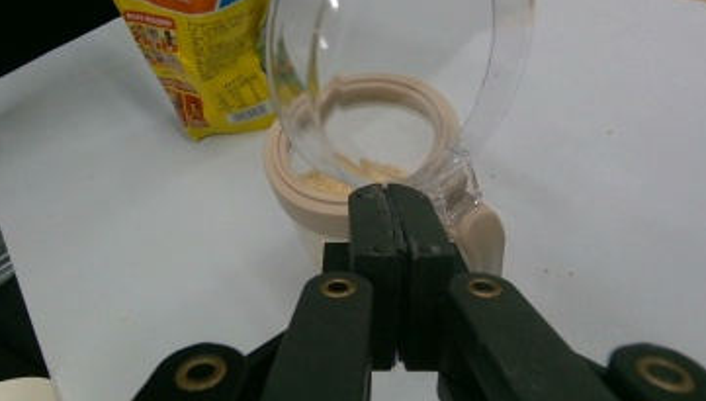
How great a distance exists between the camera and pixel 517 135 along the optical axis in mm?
277

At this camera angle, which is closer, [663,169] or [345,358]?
[345,358]

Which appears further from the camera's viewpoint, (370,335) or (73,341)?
(73,341)

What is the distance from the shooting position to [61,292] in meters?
0.267

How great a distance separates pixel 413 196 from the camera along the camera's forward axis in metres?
0.103

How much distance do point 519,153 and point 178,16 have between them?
223mm

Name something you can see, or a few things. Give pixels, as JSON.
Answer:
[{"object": "lid", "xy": [397, 53]}]

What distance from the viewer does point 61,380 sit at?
0.753ft

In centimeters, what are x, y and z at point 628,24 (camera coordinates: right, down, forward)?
(21.3, -13.6, 32.5)

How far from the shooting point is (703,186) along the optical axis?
0.755ft

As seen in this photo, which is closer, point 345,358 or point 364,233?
point 345,358

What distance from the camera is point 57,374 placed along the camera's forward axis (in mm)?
232

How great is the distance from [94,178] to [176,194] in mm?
81

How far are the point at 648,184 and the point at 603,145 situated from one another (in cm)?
3.6

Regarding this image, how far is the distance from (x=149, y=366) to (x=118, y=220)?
0.117m

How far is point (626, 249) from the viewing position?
0.710ft

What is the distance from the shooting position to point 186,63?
27.1cm

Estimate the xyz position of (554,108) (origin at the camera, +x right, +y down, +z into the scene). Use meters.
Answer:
(0.136, -0.062, 0.286)
